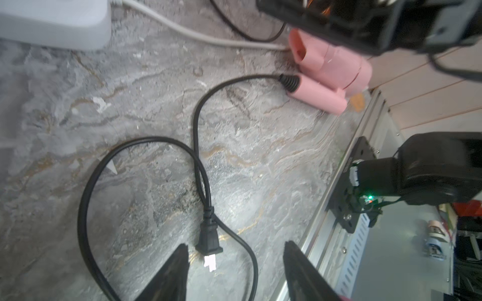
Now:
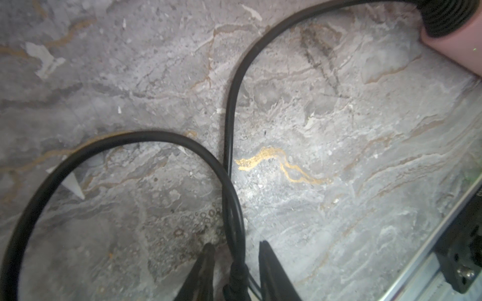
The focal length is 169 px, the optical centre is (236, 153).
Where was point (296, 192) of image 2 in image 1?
[237, 170]
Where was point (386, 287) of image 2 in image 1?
[305, 232]
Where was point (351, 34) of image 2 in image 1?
[251, 91]
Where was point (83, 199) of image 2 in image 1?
[116, 174]
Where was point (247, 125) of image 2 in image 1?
[204, 134]
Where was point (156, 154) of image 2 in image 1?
[157, 149]
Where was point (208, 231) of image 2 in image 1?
[188, 193]
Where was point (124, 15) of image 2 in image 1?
[140, 85]
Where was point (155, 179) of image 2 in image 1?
[156, 163]
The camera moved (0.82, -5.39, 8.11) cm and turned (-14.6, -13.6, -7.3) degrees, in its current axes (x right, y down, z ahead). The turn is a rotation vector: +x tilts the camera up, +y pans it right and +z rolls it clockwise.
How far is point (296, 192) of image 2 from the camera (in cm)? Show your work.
Same point in image 1: (237, 170)
Lens distortion: small
Corrected for the turn = (237, 170) rotated by (14.6, 13.6, 7.3) degrees = (279, 129)
Disparity in y = 129 - 192 = -63 px
Pixels from centre = 129 - 153 = -24 px
Depth = (focal length * move down - pixels from centre * move ahead) / disparity = (169 * (-5.39) - (-24) * 8.11) / (-63) = (-910.91 - (-194.64)) / (-63) = -716.27 / (-63) = 11.4 cm
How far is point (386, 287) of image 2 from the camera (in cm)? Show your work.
Same point in image 1: (305, 232)
Lens distortion: small, but non-square pixels can throw off triangulation
Depth by eye: about 15.2 cm
